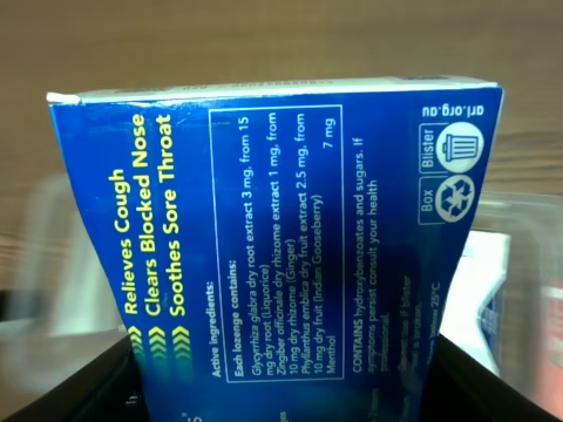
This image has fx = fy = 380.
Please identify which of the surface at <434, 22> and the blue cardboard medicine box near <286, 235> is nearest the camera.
the blue cardboard medicine box near <286, 235>
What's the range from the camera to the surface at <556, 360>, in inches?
9.8in
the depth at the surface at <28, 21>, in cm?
42.3cm
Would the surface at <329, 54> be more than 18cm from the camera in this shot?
yes
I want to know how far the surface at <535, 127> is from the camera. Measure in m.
0.288m
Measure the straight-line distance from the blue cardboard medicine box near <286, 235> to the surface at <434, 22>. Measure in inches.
13.1in
